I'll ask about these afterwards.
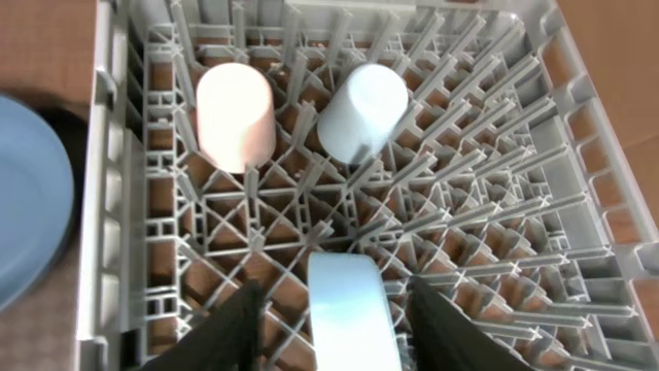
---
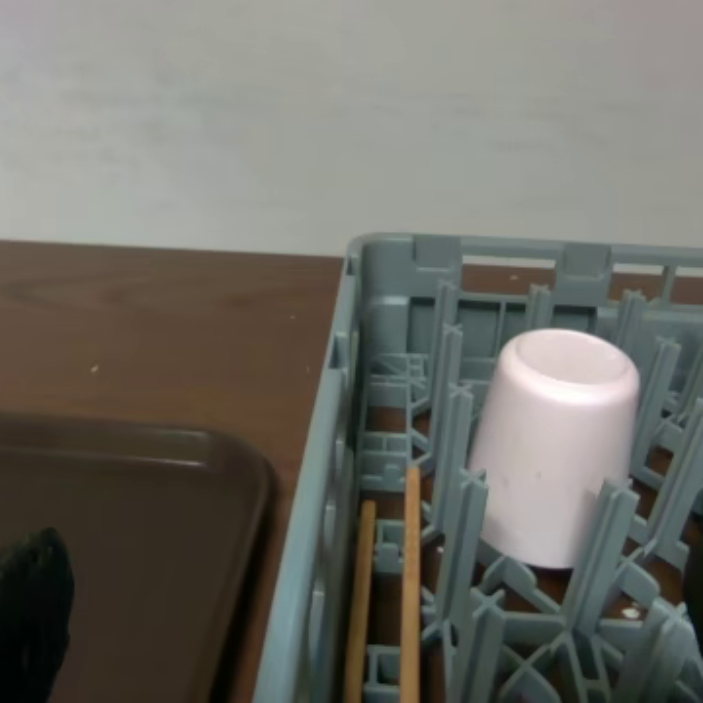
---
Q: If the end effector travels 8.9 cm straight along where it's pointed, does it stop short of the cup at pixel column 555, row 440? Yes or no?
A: yes
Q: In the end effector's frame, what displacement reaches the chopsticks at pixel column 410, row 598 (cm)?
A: right 1.9 cm / down 13.3 cm / forward 12.5 cm
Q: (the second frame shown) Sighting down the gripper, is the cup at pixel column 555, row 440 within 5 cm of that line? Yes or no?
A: no
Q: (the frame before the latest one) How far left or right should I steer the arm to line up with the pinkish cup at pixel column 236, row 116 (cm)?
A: left 7.0 cm
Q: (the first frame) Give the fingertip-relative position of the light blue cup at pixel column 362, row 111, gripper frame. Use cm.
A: right 3.1 cm / up 0.6 cm / forward 22.5 cm
